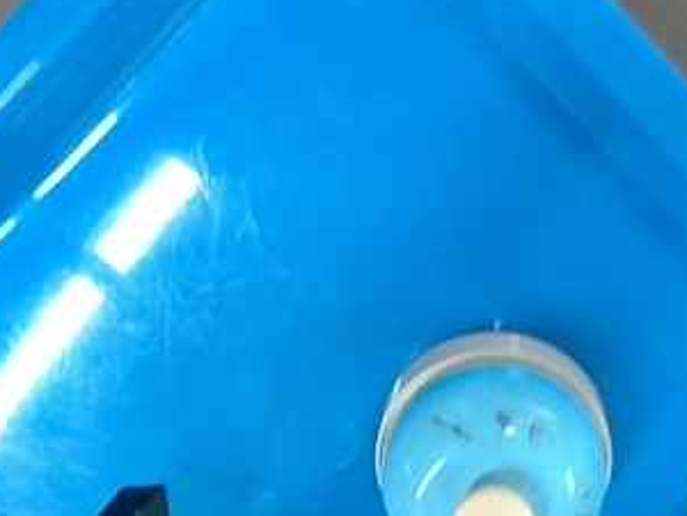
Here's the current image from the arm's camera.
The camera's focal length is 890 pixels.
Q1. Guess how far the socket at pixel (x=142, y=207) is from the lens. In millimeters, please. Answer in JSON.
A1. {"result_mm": null}

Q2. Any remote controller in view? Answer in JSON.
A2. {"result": false}

